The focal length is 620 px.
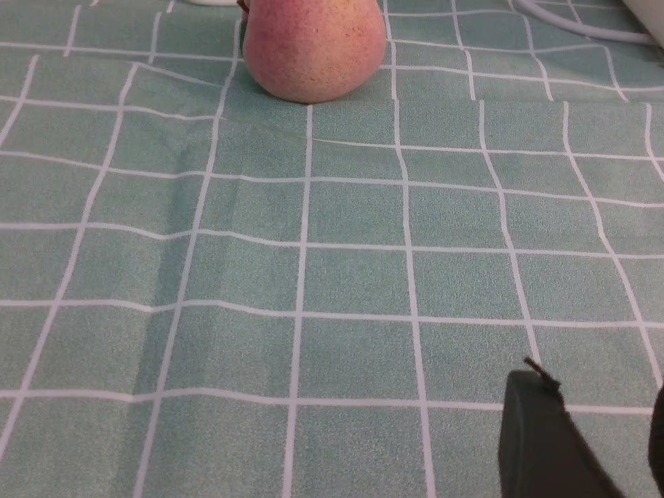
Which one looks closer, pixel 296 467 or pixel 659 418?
pixel 659 418

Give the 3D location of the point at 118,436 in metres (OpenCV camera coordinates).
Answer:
(-0.065, 0.057, 0.193)

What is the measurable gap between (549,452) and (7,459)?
16.1 centimetres

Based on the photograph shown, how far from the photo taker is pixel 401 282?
0.249 m

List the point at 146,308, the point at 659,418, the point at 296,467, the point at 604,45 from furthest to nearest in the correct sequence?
1. the point at 604,45
2. the point at 146,308
3. the point at 296,467
4. the point at 659,418

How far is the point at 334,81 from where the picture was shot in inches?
12.44

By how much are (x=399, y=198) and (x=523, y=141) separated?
3.50 inches

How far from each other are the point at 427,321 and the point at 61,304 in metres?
0.133

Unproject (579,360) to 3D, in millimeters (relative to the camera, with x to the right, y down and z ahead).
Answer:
(93, 42, 232)

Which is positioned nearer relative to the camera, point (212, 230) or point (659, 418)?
point (659, 418)

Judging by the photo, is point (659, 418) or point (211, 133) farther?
point (211, 133)

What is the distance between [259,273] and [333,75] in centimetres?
12.1

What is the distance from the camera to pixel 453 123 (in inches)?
13.06

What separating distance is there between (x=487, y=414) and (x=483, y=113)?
187 millimetres

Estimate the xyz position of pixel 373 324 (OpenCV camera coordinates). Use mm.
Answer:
(15, 28, 233)

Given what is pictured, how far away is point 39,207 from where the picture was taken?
0.850ft

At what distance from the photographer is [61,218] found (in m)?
0.256

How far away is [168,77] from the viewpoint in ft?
1.097

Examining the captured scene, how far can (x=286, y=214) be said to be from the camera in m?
0.270

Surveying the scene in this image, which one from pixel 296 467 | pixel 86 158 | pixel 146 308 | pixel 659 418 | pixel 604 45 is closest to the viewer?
pixel 659 418

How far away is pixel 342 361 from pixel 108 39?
240 mm

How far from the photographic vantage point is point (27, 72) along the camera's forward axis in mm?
320

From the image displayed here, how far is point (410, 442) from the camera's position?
0.202 metres
